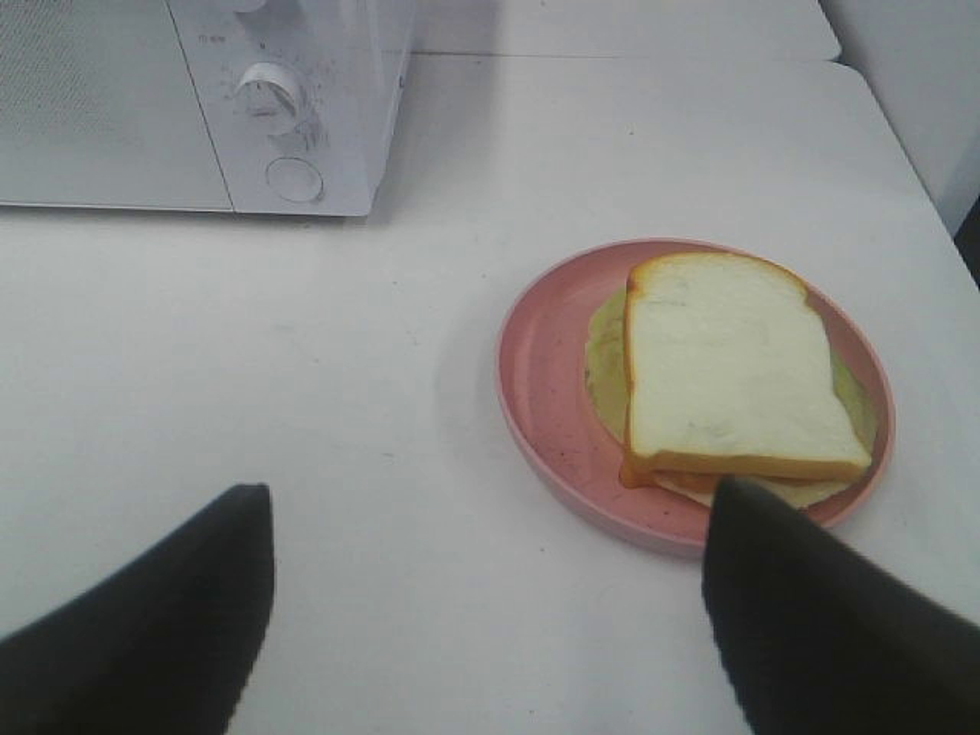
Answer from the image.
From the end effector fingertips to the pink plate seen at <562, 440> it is 299 mm.
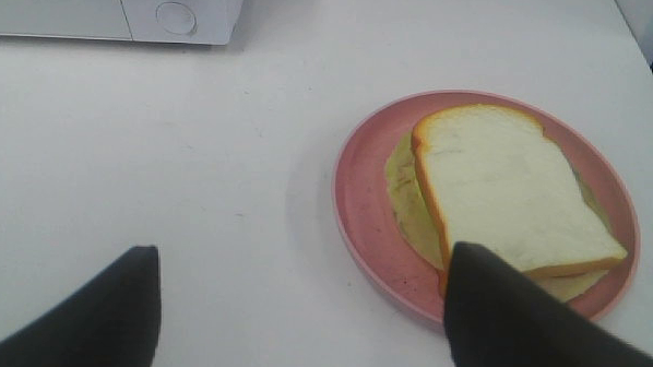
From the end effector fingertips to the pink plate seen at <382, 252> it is 278 mm.
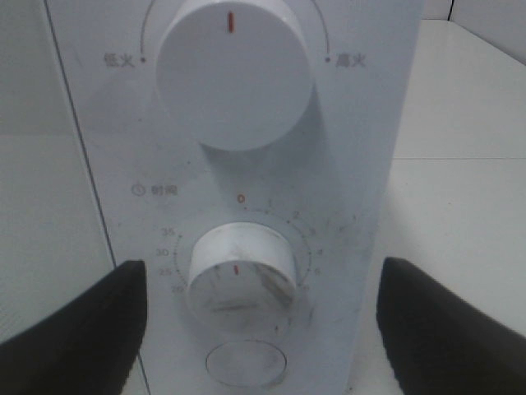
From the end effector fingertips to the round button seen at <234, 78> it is 61 mm.
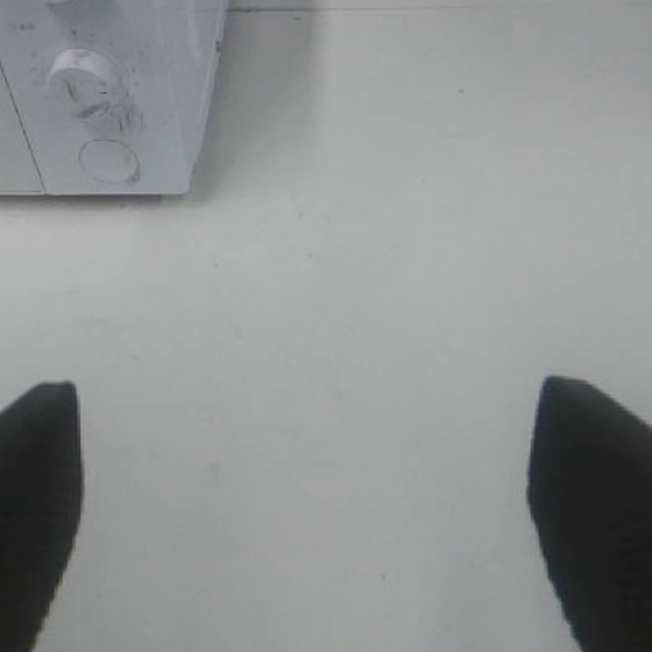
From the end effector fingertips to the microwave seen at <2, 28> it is 384 mm.
